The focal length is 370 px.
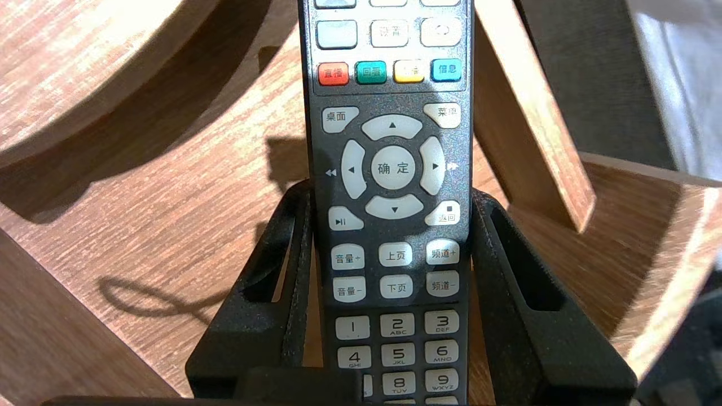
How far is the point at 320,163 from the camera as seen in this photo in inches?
3.54

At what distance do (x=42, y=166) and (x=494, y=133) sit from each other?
23.6 centimetres

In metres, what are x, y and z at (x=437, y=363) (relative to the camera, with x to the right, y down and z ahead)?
(0.021, 0.043, 0.100)

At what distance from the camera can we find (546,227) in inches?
7.18

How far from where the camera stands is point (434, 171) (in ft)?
0.298

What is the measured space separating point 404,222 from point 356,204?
1.3 cm

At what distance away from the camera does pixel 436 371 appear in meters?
0.100

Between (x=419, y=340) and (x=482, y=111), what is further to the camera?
(x=482, y=111)

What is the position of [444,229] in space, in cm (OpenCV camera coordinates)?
(2.1, 0.6, 9.3)

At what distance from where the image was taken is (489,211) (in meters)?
0.093

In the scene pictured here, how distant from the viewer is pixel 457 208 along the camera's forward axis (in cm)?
9.3

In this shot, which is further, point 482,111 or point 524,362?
point 482,111

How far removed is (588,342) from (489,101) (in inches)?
5.28

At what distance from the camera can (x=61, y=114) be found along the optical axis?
0.089m

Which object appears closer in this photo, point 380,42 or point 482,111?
point 380,42

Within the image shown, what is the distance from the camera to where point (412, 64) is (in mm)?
84

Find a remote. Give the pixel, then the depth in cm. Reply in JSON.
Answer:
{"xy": [392, 271], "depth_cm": 9.5}
